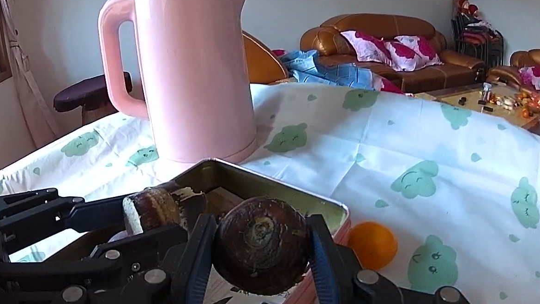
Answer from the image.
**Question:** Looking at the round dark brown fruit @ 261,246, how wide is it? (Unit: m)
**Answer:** ~0.037 meters.

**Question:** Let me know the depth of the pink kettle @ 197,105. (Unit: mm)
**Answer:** ~310 millimeters.

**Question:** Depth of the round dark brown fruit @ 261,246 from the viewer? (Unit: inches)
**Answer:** ~3.9 inches.

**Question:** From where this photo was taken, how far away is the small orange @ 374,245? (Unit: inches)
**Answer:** ~7.3 inches.

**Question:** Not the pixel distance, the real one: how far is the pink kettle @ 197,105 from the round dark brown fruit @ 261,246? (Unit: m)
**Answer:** ~0.237 meters.

